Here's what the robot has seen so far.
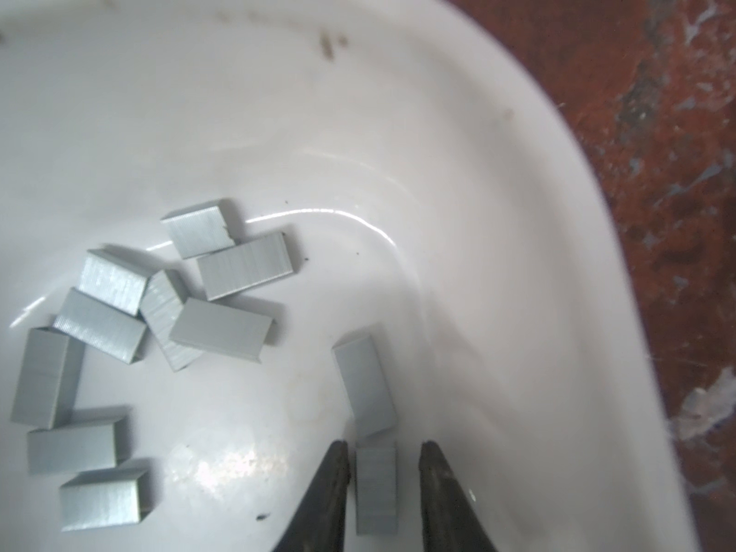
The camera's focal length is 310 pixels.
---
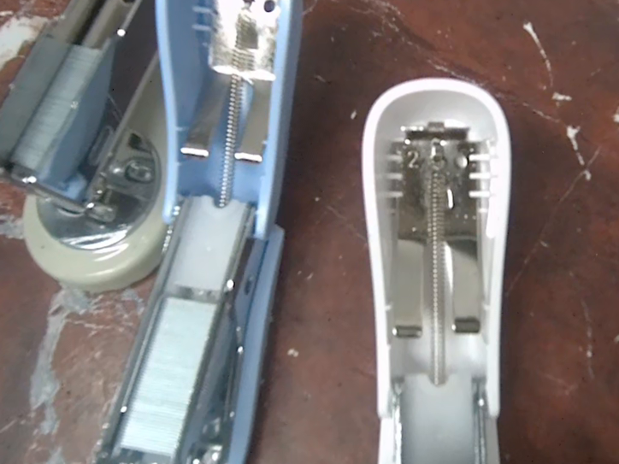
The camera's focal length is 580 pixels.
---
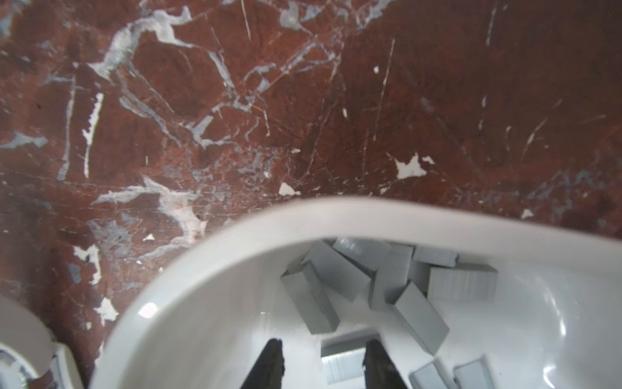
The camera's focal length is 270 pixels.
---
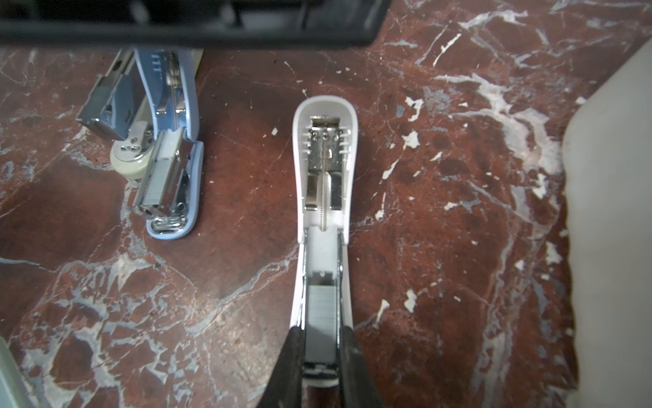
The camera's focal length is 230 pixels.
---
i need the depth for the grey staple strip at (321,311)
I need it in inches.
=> about 3.7 inches
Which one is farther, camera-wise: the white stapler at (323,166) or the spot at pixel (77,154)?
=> the spot at pixel (77,154)
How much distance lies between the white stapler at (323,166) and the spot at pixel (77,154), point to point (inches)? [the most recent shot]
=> about 7.2 inches
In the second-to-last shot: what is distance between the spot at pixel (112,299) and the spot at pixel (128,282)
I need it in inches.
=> about 0.4 inches
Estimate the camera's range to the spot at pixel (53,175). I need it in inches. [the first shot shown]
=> about 3.5 inches
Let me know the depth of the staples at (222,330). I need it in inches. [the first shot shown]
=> about 3.7 inches
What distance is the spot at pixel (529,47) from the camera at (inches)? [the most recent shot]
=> about 5.6 inches
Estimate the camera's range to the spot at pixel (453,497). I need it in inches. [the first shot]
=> about 2.7 inches
